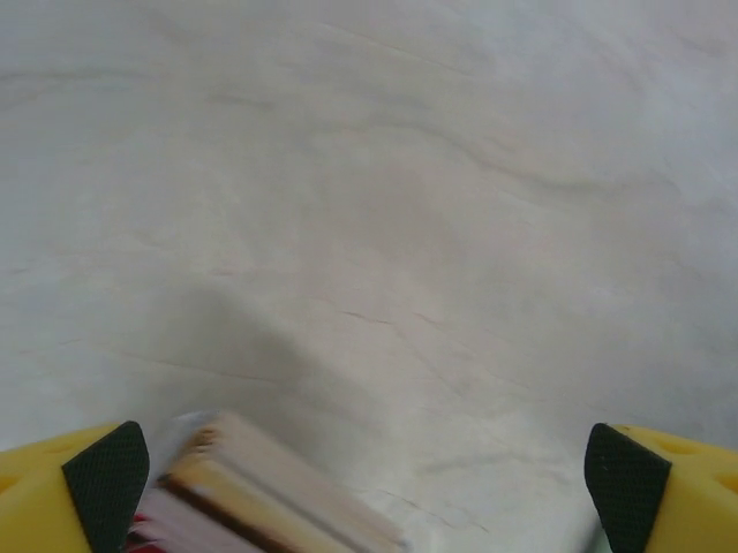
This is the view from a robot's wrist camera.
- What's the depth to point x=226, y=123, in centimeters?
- Approx. 23.1 centimeters
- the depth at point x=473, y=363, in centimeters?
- Approx. 27.0 centimeters
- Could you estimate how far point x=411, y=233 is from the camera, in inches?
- Approx. 10.3 inches
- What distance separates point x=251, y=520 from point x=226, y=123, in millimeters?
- Approx. 182 millimeters
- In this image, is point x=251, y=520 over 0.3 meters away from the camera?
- No
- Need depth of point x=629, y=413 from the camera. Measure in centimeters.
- Approx. 31.0 centimeters
